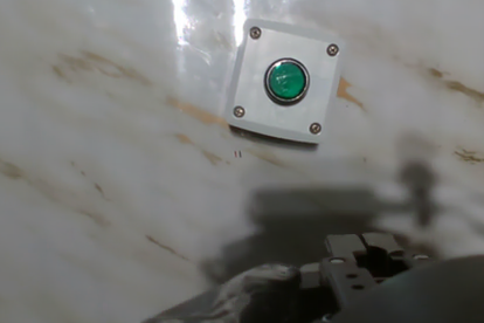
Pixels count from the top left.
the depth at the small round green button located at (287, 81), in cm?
roughly 34.0 centimeters
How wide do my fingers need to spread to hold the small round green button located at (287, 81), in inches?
roughly 1.1 inches
